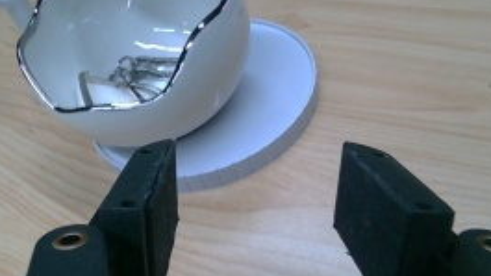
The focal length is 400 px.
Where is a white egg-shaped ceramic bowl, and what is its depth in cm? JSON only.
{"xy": [132, 47], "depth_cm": 29.0}
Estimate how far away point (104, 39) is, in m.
0.28
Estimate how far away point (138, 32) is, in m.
0.29
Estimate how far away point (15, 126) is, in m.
0.34
